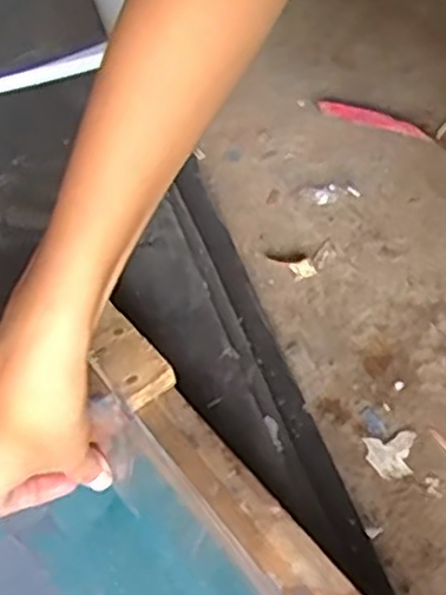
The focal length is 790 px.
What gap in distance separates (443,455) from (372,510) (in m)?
0.061

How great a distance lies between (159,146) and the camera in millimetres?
336

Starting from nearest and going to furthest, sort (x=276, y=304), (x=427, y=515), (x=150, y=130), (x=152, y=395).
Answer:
(x=150, y=130) → (x=152, y=395) → (x=427, y=515) → (x=276, y=304)

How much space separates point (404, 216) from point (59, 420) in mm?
378

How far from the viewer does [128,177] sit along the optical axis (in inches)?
13.10

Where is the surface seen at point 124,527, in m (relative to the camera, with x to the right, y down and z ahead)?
(-0.052, 0.121, 0.440)

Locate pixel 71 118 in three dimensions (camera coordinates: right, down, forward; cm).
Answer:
(-12.9, -15.2, 67.2)

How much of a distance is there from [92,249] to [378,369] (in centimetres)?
28.0

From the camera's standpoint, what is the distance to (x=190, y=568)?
420 millimetres

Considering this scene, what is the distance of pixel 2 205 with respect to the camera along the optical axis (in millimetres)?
619

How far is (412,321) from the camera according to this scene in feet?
1.881

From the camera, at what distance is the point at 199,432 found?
43.4 cm

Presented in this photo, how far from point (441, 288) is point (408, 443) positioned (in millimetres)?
129

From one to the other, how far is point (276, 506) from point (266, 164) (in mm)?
376

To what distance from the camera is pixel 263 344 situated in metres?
0.553

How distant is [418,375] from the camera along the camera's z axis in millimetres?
547

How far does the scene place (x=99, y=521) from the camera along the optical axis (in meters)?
0.444

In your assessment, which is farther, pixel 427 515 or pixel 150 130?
pixel 427 515

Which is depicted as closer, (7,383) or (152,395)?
(7,383)

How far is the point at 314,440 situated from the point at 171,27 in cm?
28.2

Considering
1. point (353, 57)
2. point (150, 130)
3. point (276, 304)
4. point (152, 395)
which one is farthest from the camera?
point (353, 57)

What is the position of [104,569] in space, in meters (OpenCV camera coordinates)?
(-0.061, 0.140, 0.430)

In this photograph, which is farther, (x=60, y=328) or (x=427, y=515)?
(x=427, y=515)
